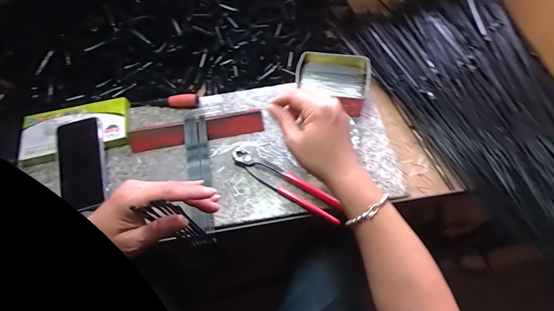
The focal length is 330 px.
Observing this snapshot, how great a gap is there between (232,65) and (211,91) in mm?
71

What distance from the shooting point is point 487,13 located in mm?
645

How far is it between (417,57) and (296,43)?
23.8cm

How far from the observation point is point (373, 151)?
0.55m

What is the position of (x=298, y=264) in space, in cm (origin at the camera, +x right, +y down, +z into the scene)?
(4.2, 21.3, 63.5)

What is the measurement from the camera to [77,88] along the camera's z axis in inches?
25.10

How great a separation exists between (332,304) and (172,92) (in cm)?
47.0

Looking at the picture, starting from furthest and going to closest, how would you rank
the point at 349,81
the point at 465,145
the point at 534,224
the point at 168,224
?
1. the point at 349,81
2. the point at 465,145
3. the point at 534,224
4. the point at 168,224

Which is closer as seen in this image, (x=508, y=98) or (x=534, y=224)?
(x=534, y=224)

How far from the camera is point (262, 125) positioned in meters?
0.58

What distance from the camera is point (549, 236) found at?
1.531ft

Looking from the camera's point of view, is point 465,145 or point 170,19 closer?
point 465,145

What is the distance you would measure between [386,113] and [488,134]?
0.552 ft

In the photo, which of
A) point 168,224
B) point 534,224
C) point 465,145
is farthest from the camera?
point 465,145

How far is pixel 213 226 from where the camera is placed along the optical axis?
50.1 centimetres

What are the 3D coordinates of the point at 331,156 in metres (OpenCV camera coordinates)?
(0.057, 0.001, 0.341)

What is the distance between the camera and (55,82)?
640 millimetres

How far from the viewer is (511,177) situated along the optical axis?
0.51 m

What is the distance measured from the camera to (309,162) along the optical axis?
0.35 meters

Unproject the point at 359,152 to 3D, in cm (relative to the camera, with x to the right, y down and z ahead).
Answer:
(13.8, -0.5, 54.5)

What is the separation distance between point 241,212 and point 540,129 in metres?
0.49

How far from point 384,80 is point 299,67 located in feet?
0.54

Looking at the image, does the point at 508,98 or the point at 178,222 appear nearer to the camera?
the point at 178,222
